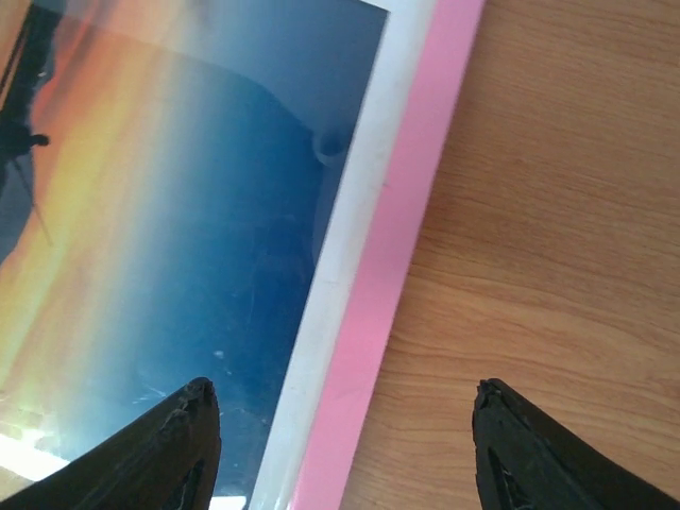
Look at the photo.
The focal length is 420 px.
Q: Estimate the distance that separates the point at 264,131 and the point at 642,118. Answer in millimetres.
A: 177 millimetres or so.
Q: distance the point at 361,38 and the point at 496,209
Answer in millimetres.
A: It's about 101 millimetres.
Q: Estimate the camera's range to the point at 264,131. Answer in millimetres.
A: The point at 264,131 sits about 192 millimetres away.
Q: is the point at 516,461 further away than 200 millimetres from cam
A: no
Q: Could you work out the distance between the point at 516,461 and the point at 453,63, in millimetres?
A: Best guess: 174 millimetres.
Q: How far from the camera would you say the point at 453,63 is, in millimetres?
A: The depth is 191 millimetres.
